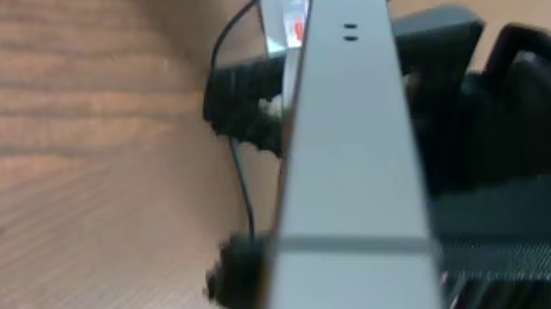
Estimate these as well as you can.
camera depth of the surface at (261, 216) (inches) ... 20
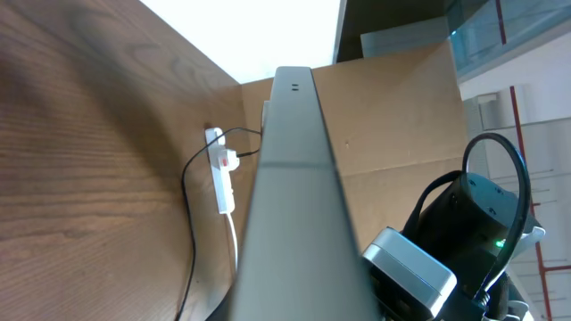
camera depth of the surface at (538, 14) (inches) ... 95
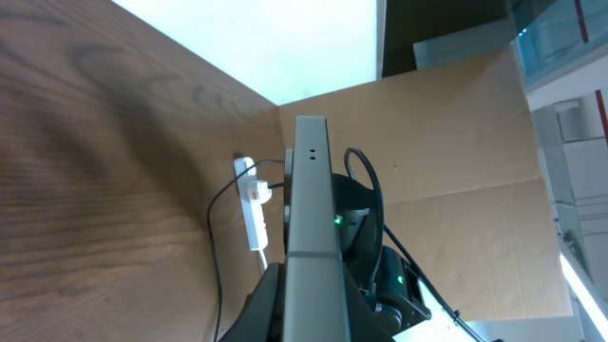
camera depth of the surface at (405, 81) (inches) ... 39
